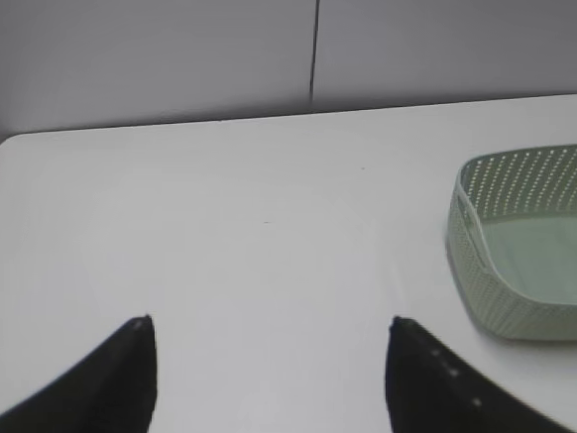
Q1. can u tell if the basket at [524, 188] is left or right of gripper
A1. right

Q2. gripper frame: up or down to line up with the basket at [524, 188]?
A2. down

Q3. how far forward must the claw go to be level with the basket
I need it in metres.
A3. 0.352 metres

